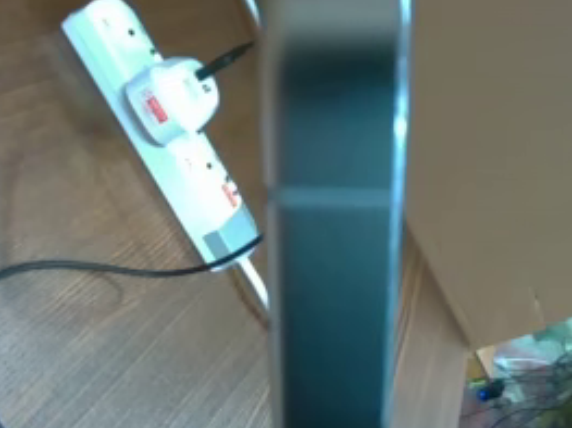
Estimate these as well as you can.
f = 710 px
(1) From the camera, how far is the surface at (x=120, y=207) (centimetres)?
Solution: Maybe 47.2 cm.
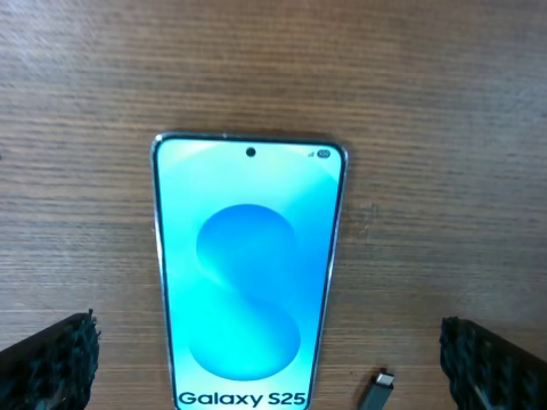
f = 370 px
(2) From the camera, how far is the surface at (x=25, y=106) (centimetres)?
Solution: Maybe 12.9 cm.
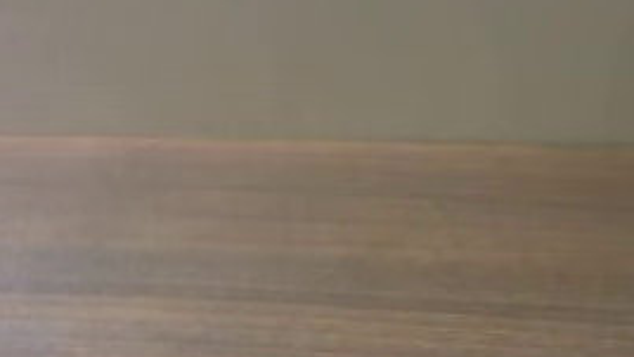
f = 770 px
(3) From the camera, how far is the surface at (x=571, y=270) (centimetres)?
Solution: Maybe 44.7 cm.
